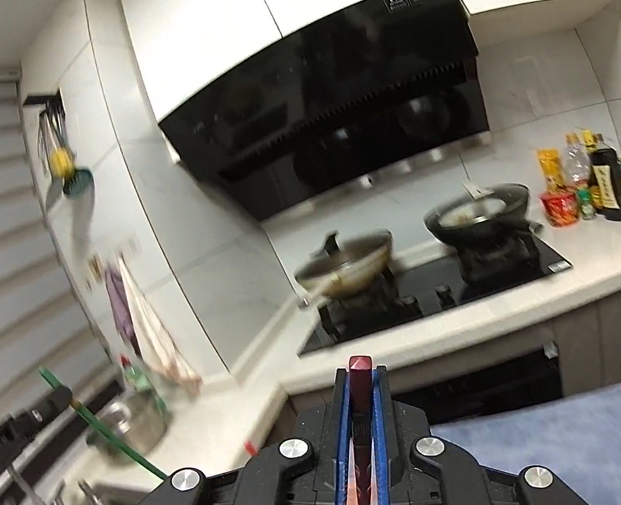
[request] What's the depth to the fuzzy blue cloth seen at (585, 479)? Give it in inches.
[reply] In this image, the depth of the fuzzy blue cloth seen at (585, 479) is roughly 9.7 inches.
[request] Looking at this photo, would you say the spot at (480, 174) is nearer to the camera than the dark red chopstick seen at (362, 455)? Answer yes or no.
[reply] no
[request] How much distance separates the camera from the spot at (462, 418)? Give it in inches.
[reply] Along the camera's viewing axis, the spot at (462, 418) is 29.4 inches out.
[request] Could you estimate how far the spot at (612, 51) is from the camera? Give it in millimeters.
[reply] The range from the camera to the spot at (612, 51) is 672 millimeters.
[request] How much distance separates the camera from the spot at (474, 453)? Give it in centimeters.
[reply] The spot at (474, 453) sits 40.1 centimeters from the camera.
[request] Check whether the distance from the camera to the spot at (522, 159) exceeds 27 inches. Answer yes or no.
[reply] yes
